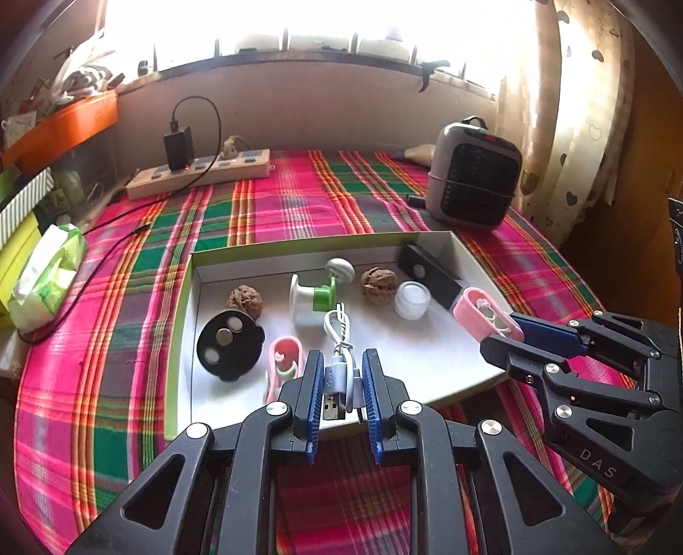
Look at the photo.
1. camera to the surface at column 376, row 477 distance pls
approximately 12.3 centimeters
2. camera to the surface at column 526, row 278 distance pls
approximately 26.1 centimeters
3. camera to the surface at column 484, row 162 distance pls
approximately 24.5 centimeters
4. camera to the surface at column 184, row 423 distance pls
approximately 11.6 centimeters
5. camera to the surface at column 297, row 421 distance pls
approximately 7.3 centimeters
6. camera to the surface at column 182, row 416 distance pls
approximately 11.7 centimeters
